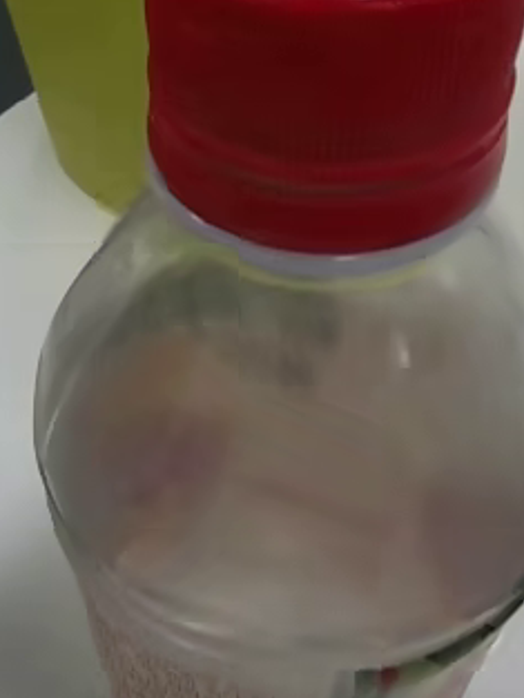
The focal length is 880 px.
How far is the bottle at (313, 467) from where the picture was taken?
about 3.4 inches

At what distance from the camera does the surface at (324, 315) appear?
about 3.1 inches

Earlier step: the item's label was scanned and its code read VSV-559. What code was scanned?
VSV-559

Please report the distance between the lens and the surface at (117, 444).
about 3.7 inches

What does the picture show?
A close-up of a clear bottle with a red cap, with a yellow-green object behind it on a white surface.

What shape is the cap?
The cap is round, like a short cylinder.

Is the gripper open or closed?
Can't tell; no gripper is visible.

